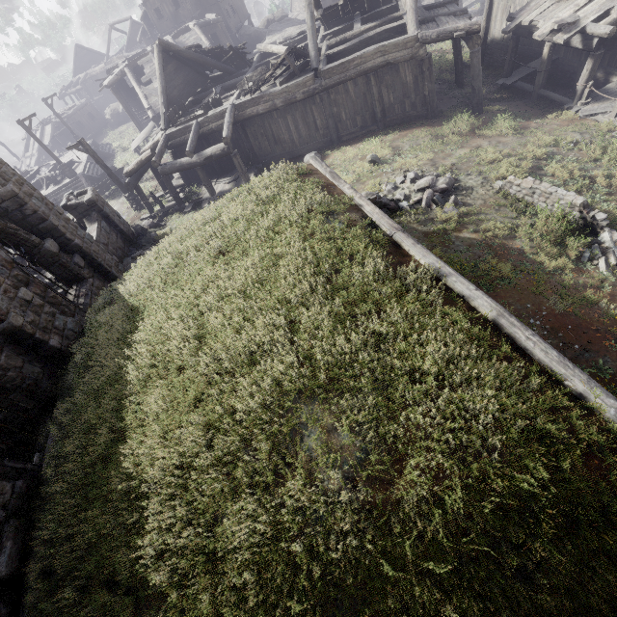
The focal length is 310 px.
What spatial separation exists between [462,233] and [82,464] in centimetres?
1003

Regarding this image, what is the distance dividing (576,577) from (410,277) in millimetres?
3288

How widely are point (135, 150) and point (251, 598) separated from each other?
3255 cm

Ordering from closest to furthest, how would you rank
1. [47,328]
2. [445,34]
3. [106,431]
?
[106,431] → [47,328] → [445,34]

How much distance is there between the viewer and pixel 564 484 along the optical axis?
256cm

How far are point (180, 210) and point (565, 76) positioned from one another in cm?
2166

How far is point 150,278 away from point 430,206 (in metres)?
8.66

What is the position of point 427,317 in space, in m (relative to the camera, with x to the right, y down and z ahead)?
(1.48, 0.11, 3.83)

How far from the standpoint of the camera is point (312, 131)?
1656cm

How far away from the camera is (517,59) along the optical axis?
17734 mm

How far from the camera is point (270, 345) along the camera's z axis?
13.3ft

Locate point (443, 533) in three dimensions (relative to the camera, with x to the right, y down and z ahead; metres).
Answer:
(1.18, 1.96, 2.69)

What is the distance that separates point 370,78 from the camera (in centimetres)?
1441

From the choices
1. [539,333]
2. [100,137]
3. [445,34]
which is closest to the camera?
[539,333]

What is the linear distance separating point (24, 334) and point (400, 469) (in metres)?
8.68

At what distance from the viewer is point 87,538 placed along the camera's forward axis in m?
3.81

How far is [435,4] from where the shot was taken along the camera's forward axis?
15.5m

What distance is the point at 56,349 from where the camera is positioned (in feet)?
25.3

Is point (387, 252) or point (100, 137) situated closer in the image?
point (387, 252)

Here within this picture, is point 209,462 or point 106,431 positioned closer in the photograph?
point 209,462

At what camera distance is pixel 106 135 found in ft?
136

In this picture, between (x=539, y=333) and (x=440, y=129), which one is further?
(x=440, y=129)

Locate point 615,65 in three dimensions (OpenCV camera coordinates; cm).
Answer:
(1328, -1053, 1334)
